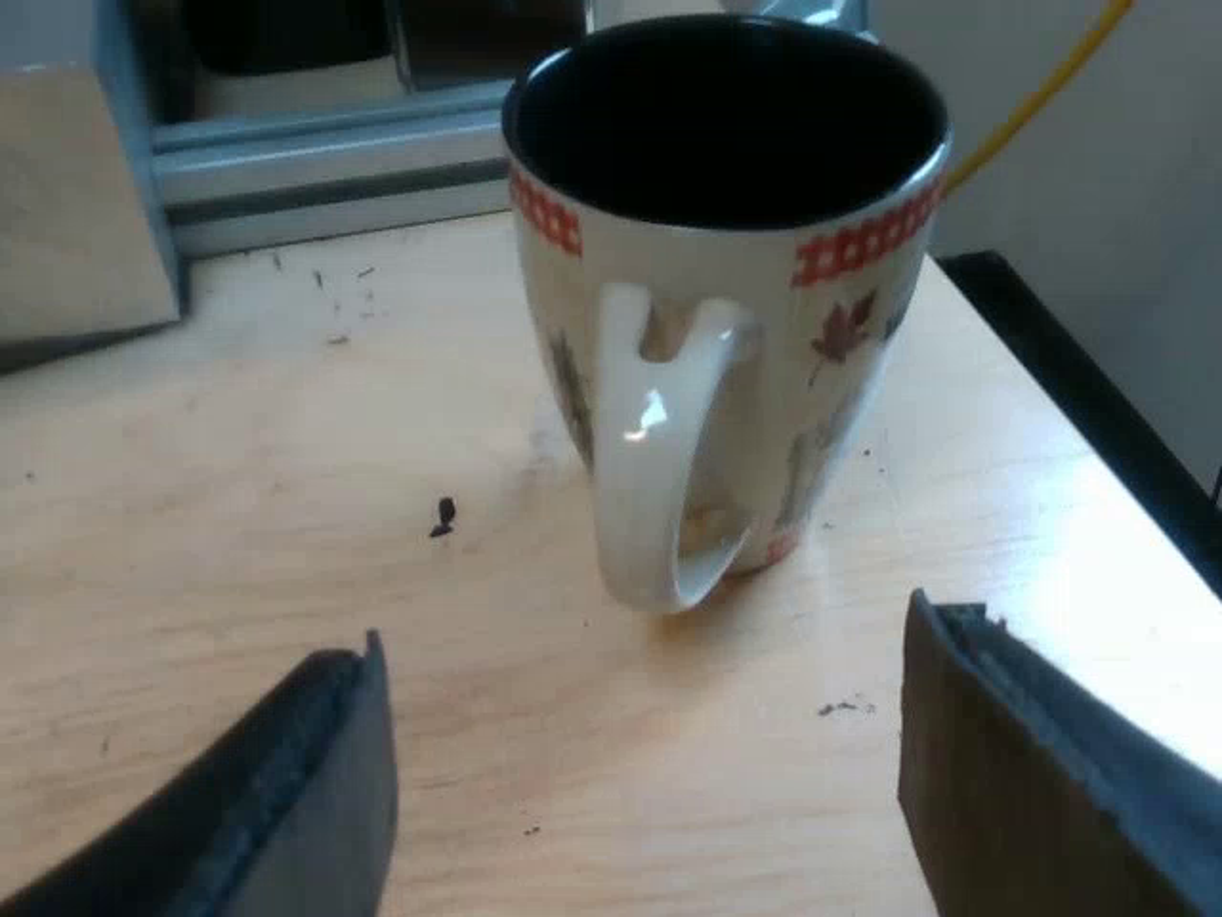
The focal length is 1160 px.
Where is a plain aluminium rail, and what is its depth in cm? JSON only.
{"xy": [325, 163], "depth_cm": 35.2}
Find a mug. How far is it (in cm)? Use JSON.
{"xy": [726, 287], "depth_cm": 19.2}
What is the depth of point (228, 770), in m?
0.085
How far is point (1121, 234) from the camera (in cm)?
120.9
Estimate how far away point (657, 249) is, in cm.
19.0
